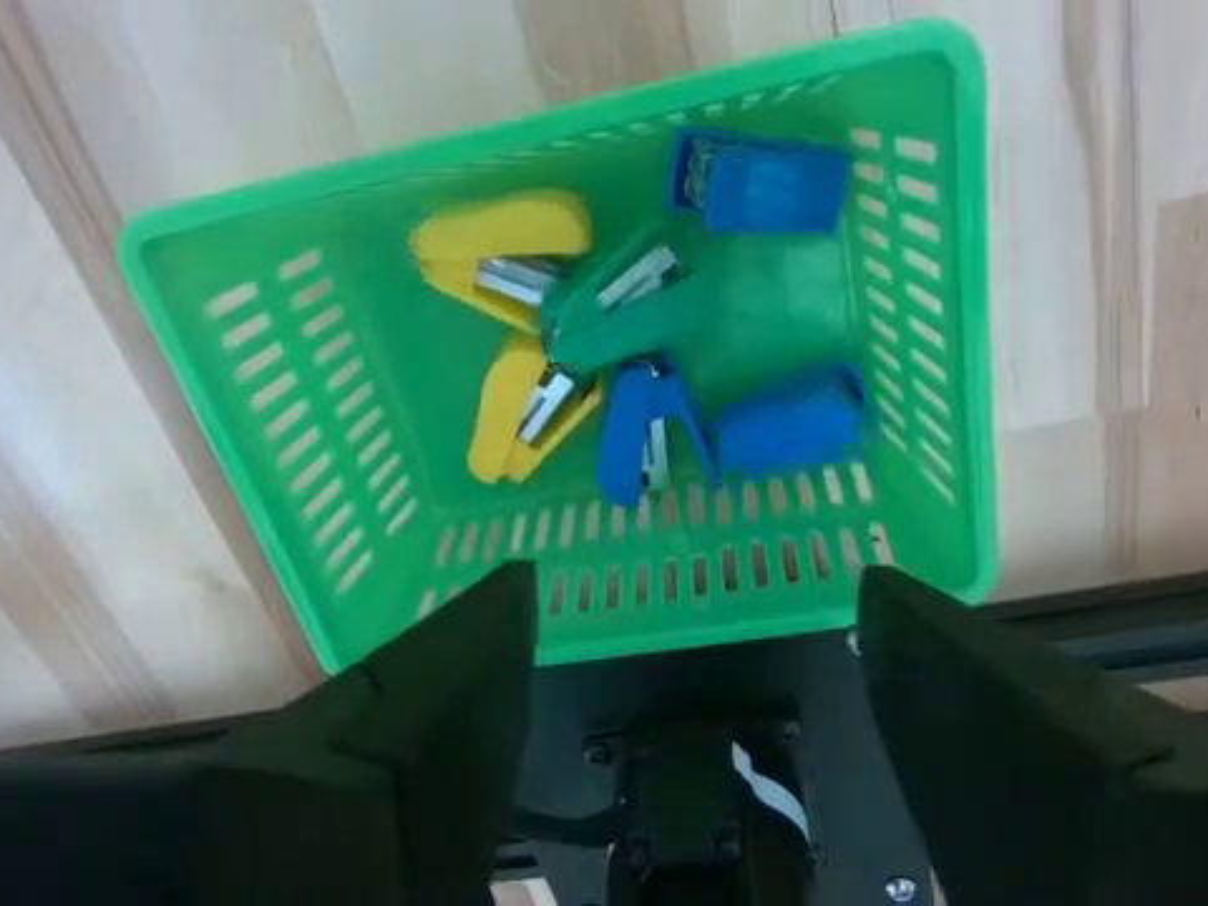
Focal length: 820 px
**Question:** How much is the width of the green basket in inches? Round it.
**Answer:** 6 inches

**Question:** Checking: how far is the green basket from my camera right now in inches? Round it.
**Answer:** 6 inches

